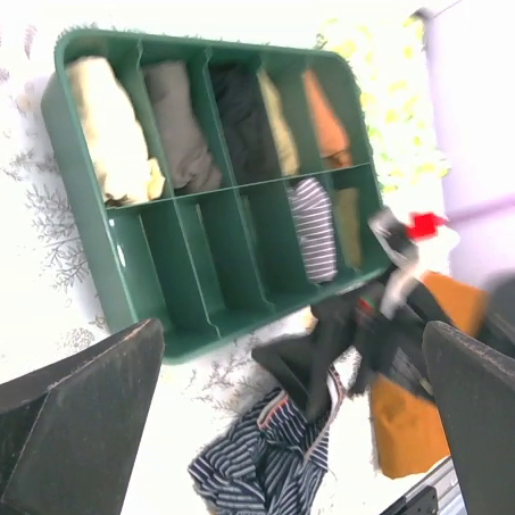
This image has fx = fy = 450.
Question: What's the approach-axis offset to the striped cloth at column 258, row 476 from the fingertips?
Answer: Approx. 4.4 cm

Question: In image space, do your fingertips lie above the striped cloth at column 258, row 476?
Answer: Yes

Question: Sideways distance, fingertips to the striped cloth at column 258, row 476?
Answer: Left by 3.6 cm

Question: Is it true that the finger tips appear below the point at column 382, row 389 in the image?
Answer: No

